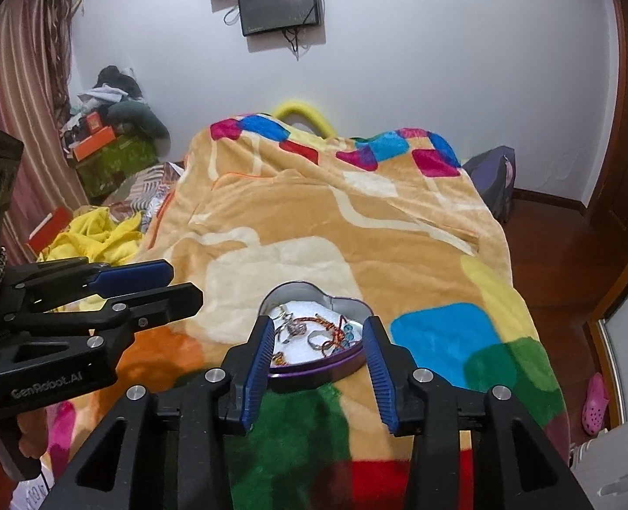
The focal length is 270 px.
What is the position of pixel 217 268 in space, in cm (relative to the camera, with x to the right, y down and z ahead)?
(-11.8, 1.7, 31.5)

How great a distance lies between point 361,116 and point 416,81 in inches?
14.38

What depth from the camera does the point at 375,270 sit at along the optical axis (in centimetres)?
29.0

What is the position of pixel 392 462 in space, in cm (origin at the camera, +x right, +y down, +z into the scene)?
(5.3, 14.0, 13.7)

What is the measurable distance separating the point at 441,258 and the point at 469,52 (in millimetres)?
1359

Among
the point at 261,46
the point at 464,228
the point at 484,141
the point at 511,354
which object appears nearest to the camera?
the point at 511,354

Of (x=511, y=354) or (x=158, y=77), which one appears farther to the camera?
(x=158, y=77)

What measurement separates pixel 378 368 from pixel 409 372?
0.015 metres

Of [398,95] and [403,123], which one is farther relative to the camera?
[403,123]

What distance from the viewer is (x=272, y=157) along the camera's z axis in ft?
1.949

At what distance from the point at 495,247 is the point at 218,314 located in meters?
0.475

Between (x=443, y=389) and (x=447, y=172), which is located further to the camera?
(x=447, y=172)

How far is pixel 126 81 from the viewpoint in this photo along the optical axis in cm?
116.9

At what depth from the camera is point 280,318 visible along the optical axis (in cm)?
23.6

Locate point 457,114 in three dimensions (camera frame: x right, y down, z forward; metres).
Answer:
(0.773, -0.760, 1.165)

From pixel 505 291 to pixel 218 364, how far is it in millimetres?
316

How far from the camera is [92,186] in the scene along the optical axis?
4.311ft

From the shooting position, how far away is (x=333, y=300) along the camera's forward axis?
0.241m

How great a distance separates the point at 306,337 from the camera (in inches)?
8.59

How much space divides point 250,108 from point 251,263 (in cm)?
136.6

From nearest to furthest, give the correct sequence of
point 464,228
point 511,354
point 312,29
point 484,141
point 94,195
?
point 511,354 < point 464,228 < point 312,29 < point 484,141 < point 94,195

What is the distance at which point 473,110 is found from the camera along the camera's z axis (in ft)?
3.671

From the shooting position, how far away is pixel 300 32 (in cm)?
101.9
